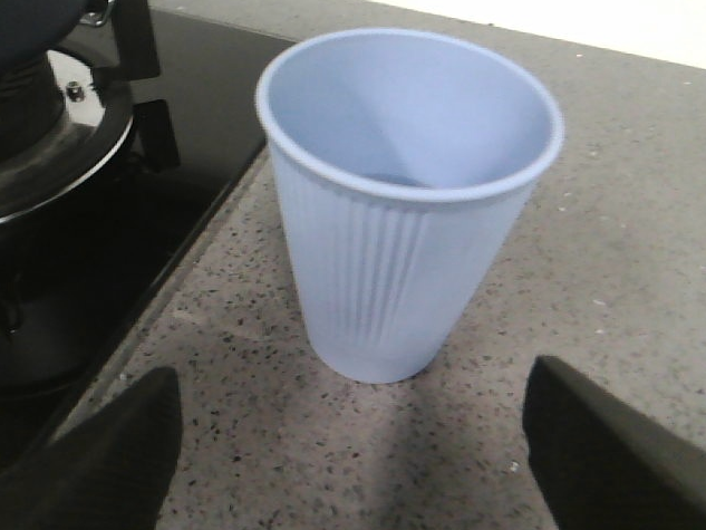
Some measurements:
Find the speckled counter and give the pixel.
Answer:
(621, 220)
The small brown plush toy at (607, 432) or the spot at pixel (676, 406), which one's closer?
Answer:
Not found
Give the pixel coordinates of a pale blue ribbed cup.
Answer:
(408, 210)
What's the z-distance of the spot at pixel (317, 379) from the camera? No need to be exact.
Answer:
207 mm
